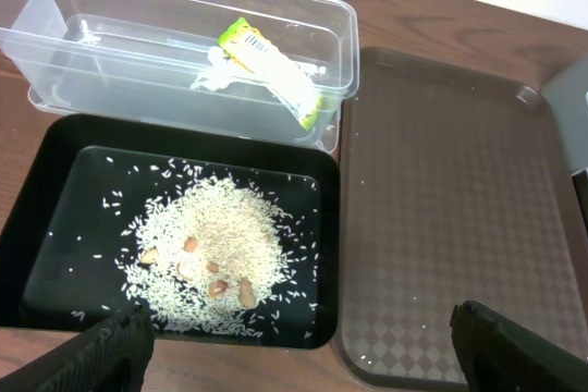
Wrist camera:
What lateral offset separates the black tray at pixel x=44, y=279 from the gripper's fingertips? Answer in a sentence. The side-to-side move that centers the gripper on the black tray at pixel x=44, y=279 is 21.6 cm left.
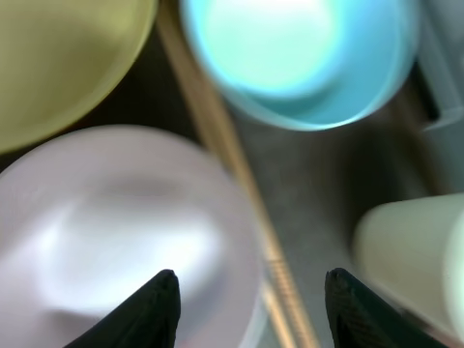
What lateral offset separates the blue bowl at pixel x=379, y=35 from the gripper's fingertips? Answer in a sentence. The side-to-side move that centers the gripper on the blue bowl at pixel x=379, y=35 is 7.4 cm right.
